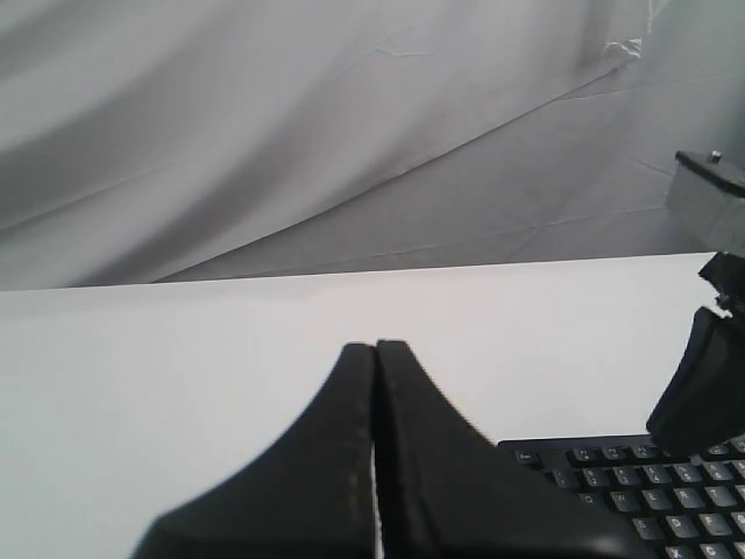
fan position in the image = fan not visible
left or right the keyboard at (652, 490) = right
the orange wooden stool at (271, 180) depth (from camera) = orange wooden stool not found
